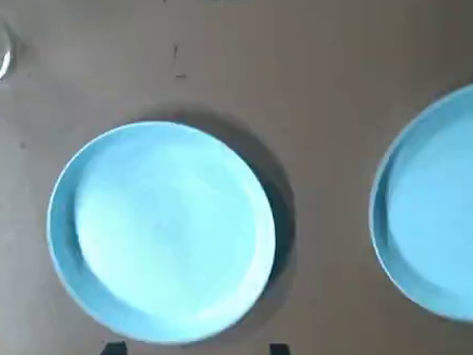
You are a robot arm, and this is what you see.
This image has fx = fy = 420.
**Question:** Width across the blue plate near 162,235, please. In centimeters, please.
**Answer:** about 19.3 cm

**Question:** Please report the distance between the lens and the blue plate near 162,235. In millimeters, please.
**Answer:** about 362 mm

